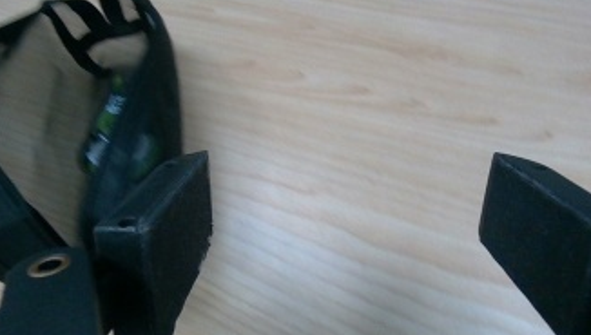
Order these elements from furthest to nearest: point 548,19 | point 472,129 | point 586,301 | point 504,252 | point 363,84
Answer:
point 548,19 → point 363,84 → point 472,129 → point 504,252 → point 586,301

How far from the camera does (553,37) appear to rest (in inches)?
11.90

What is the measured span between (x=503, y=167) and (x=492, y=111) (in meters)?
0.186

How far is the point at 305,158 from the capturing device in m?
0.238

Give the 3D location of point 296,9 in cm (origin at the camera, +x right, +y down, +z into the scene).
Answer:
(0.1, -14.1, 34.9)

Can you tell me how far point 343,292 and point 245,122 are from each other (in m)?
0.129

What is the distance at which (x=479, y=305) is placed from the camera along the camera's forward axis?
177 millimetres

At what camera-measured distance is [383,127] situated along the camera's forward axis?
0.250 m

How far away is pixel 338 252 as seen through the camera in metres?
0.198

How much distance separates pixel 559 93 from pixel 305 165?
183mm

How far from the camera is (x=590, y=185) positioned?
0.213 meters

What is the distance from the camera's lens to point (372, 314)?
0.178 metres

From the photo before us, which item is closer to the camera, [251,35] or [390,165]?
[390,165]

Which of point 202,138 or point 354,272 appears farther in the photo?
point 202,138

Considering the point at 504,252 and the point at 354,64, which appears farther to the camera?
the point at 354,64

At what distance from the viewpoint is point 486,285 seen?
182 millimetres

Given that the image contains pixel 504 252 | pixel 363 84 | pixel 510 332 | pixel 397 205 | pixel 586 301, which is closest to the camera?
pixel 586 301

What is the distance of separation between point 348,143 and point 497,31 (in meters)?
0.176

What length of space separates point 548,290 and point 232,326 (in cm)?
13.7

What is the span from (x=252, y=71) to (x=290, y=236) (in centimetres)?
14.3

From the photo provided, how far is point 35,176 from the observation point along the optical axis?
0.232 metres

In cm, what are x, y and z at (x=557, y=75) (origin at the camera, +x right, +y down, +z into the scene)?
(18.7, -6.6, 27.3)

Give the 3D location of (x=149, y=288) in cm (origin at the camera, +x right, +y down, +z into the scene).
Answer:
(-2.5, 2.1, 6.8)
